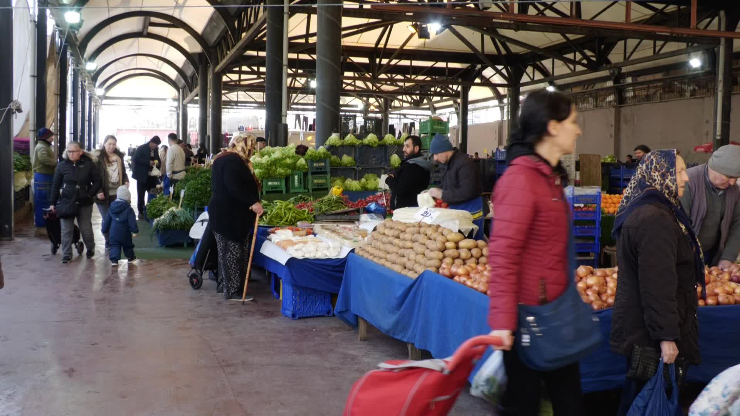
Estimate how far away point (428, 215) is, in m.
5.42
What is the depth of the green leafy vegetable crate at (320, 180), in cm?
884.4
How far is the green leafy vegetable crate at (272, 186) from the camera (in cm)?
848.4
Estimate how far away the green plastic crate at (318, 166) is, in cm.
887.5
